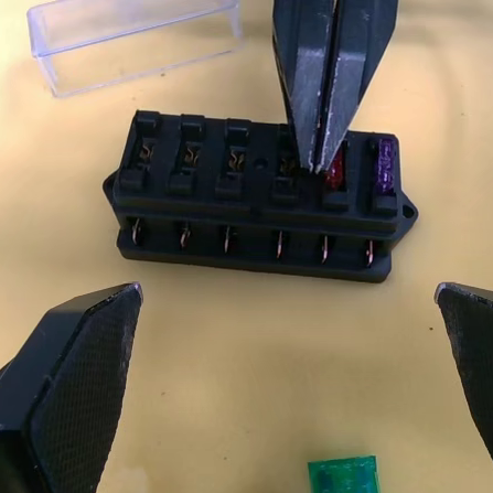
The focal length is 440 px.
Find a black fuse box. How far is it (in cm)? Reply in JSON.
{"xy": [206, 192], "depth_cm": 12.7}
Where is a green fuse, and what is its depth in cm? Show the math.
Location: (343, 484)
Edge pixels: (311, 487), (377, 481)
Apparent span = √((377 − 311)² + (487 − 481)²) = 66 px
Real span ≈ 1.7 cm
Depth = focal length × real span / apparent span = 440 × 1.7 / 66 = 11.3 cm
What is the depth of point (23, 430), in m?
0.055
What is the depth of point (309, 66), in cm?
11.4
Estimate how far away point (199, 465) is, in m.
0.118
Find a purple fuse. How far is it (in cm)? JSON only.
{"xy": [387, 146], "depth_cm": 13.0}
